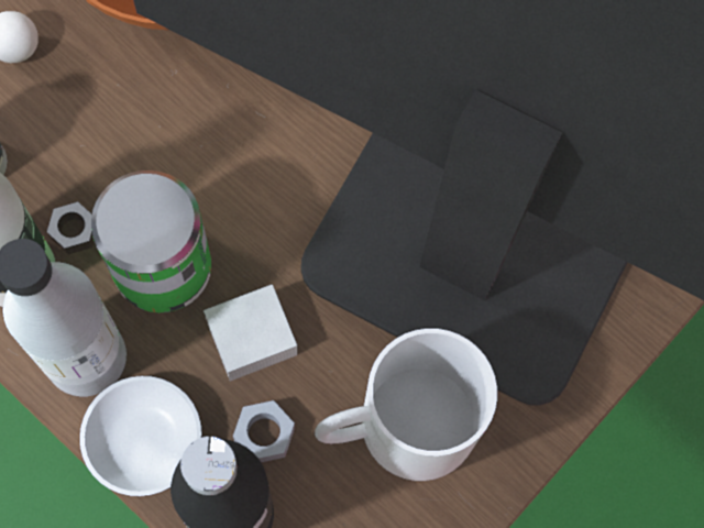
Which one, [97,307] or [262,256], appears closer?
[97,307]

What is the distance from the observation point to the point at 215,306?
38.52 inches

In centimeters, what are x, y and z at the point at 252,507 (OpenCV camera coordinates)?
(-6.0, 14.8, 81.7)

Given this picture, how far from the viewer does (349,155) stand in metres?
1.05

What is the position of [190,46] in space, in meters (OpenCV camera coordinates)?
(-0.128, -0.173, 1.073)

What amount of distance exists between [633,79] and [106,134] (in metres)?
0.50

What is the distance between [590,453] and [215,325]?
3.322 feet

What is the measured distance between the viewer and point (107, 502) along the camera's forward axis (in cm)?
182.7

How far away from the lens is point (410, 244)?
1018mm

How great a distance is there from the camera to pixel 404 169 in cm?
103.6

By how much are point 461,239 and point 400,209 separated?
0.12 meters

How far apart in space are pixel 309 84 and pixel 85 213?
0.759ft

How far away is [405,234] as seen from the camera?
1.02 m

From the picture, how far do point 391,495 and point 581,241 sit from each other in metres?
0.24

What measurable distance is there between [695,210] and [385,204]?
1.035ft

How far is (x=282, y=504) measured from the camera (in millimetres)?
967

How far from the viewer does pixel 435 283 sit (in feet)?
3.31

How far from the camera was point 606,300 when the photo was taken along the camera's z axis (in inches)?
39.74

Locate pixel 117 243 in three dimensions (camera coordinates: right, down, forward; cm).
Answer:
(-15.8, -1.4, 90.7)
